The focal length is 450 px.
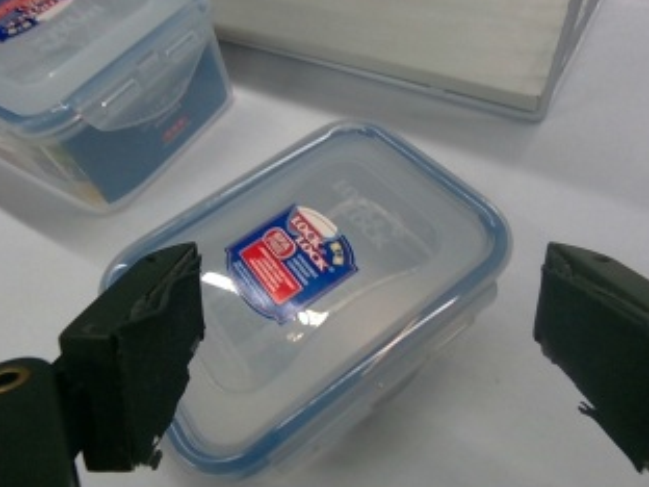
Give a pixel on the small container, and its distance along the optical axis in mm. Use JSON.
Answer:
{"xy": [327, 296], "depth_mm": 142}

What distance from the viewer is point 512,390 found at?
0.555 feet

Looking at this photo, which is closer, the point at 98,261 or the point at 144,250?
the point at 144,250

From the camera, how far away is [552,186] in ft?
0.718

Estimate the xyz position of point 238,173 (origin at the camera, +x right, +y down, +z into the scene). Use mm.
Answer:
(-48, -39, 254)

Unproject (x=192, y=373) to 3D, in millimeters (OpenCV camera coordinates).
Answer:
(-39, 38, 133)

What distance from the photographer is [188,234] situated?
0.165 m

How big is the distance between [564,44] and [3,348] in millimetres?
301

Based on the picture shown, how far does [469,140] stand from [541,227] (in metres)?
0.064

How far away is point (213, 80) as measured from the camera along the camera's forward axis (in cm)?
26.5

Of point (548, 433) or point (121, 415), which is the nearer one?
point (121, 415)

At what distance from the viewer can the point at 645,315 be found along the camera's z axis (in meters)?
0.068

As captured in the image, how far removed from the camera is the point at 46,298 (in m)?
0.223

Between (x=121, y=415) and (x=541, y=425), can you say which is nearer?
(x=121, y=415)

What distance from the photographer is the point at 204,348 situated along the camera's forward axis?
0.138 m

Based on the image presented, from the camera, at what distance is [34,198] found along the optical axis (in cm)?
26.5

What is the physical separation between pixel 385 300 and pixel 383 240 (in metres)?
0.022

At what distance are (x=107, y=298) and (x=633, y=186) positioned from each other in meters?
0.233
